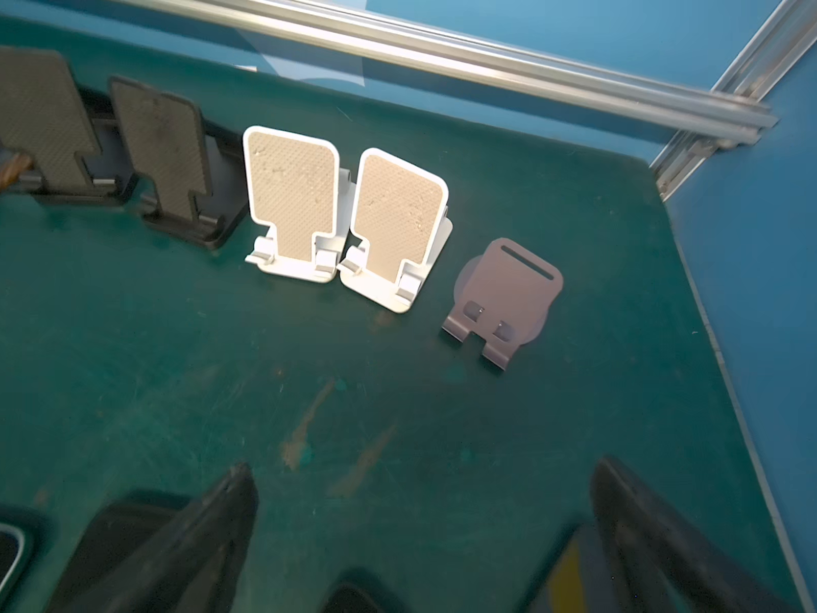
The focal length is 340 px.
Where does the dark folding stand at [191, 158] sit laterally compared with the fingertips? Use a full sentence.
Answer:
Taken left-right from the claw, the dark folding stand at [191, 158] is located 16.8 centimeters left.
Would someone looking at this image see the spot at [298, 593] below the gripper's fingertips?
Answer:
Yes.
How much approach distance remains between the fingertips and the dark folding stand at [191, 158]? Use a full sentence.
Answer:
Depth-wise, along the approach, the dark folding stand at [191, 158] lies in front of the fingers by 20.6 centimeters.
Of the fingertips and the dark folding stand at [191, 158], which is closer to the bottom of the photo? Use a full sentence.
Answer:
The fingertips are nearer the bottom of the photo than the dark folding stand at [191, 158].
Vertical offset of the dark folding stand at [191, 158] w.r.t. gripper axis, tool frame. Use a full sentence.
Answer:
In the eye-in-hand camera, the up/down gap between the gripper's aim and the dark folding stand at [191, 158] is 5.9 centimeters up.
